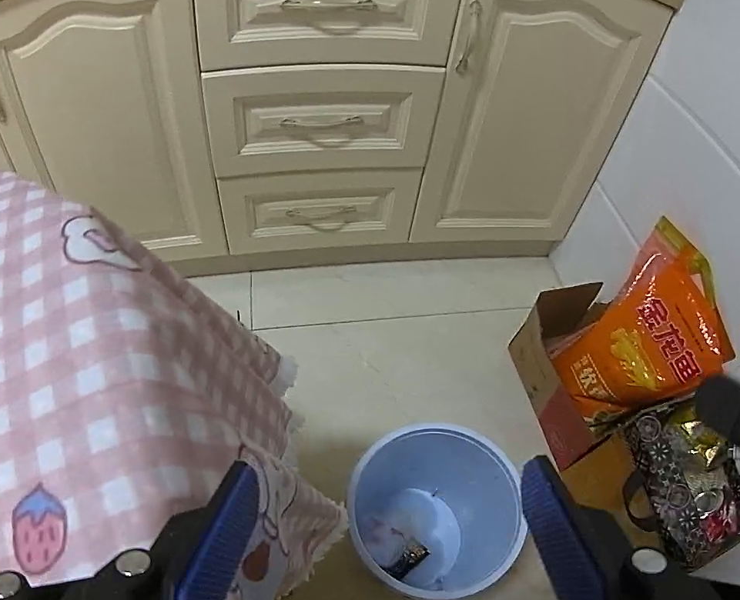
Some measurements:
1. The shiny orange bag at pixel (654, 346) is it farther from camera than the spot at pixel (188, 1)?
Yes
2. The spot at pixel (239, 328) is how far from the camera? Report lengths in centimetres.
About 41.2 cm
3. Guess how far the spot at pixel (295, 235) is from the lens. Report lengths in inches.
About 39.8 in
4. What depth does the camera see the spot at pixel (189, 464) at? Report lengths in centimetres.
About 16.1 cm
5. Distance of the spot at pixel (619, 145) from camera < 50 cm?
No
